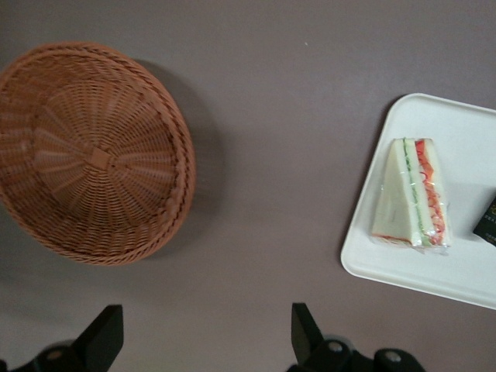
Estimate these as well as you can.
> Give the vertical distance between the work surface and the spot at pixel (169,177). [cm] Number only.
1.7
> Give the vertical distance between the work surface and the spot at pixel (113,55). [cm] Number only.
5.8
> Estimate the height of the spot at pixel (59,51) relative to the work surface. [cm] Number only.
5.9
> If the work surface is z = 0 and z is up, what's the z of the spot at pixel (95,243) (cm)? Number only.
3.4
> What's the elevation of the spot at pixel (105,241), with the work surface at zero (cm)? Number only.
3.0
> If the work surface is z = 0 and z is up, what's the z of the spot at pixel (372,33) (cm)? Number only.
0.0
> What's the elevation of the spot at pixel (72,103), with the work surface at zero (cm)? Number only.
1.8
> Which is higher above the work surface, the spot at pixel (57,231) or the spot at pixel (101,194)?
spot at pixel (57,231)
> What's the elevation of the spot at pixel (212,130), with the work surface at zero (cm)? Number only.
0.0
